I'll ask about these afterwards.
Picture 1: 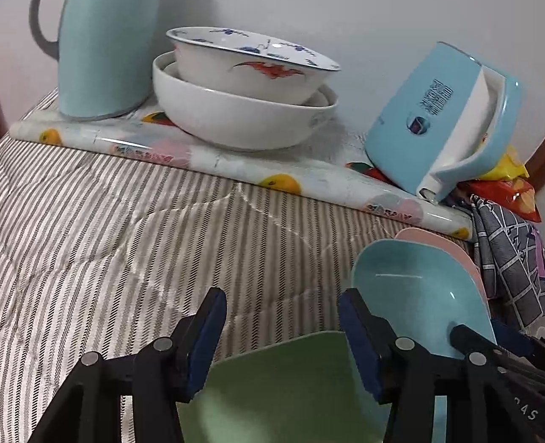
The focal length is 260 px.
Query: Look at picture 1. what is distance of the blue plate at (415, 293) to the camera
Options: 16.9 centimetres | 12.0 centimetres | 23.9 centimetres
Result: 16.9 centimetres
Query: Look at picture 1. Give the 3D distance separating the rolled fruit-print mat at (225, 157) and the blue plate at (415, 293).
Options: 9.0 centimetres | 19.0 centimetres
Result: 19.0 centimetres
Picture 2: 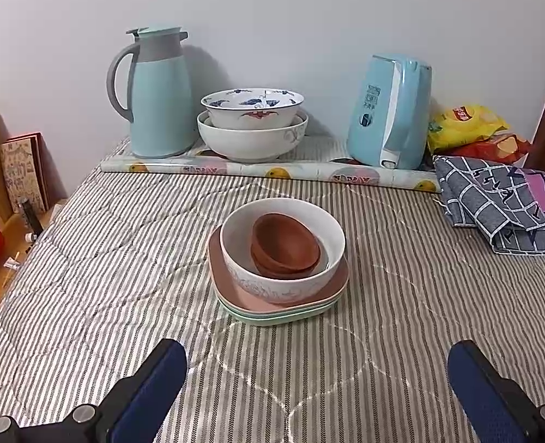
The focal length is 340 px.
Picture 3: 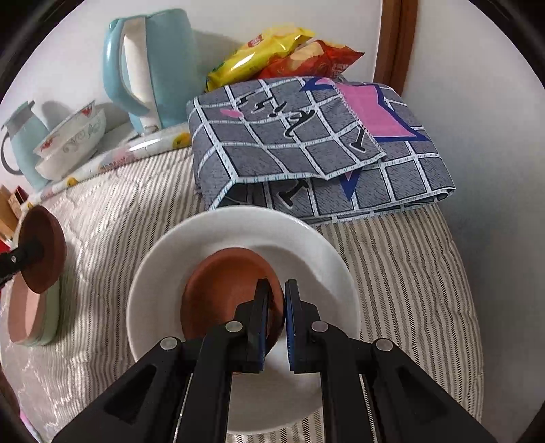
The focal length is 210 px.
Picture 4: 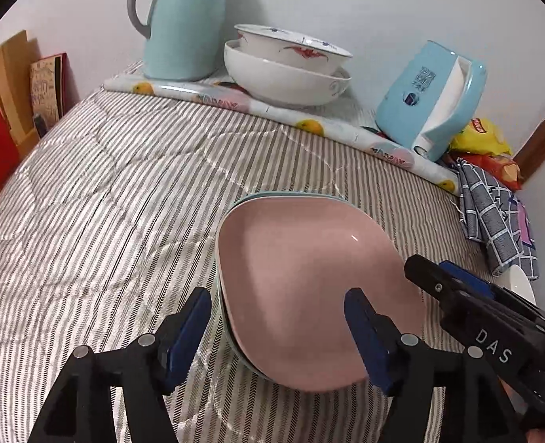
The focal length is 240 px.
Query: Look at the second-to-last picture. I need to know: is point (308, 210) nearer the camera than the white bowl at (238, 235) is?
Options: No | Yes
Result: No
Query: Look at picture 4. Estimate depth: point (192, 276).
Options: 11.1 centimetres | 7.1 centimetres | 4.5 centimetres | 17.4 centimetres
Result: 17.4 centimetres
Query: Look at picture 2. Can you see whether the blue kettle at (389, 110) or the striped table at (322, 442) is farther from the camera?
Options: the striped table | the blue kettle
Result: the blue kettle
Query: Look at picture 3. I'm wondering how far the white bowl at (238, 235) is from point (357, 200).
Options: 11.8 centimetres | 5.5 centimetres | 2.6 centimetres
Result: 11.8 centimetres
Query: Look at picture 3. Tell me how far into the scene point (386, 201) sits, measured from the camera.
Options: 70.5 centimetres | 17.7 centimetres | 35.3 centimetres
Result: 17.7 centimetres
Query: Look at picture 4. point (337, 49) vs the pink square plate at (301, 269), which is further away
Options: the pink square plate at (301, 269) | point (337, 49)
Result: point (337, 49)
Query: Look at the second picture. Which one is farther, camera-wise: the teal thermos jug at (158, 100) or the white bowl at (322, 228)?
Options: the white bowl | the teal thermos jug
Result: the teal thermos jug
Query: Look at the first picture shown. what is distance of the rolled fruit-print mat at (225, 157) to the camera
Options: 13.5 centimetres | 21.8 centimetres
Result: 21.8 centimetres
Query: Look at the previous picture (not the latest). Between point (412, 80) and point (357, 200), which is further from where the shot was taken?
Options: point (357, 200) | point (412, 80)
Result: point (412, 80)
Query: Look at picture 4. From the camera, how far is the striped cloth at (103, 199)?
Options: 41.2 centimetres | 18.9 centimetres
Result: 18.9 centimetres
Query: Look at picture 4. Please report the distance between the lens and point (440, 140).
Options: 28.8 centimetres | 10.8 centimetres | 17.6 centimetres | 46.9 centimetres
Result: 28.8 centimetres
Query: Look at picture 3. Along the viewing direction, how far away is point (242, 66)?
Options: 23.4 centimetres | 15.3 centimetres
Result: 23.4 centimetres
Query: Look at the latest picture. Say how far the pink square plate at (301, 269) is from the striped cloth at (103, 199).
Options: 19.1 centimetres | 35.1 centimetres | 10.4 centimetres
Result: 19.1 centimetres
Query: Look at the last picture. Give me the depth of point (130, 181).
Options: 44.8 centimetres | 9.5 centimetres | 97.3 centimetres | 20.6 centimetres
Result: 20.6 centimetres
